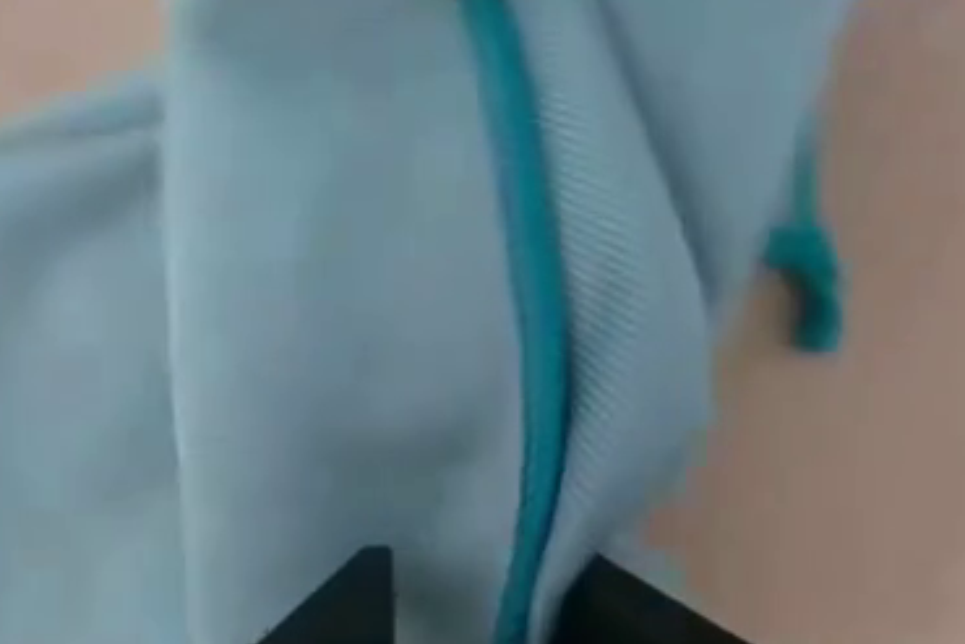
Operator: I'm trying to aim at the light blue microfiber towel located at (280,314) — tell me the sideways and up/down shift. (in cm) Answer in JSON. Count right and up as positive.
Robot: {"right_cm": -2.7, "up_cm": 3.2}
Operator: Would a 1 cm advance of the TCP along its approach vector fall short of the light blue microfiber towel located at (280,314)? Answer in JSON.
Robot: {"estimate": true}
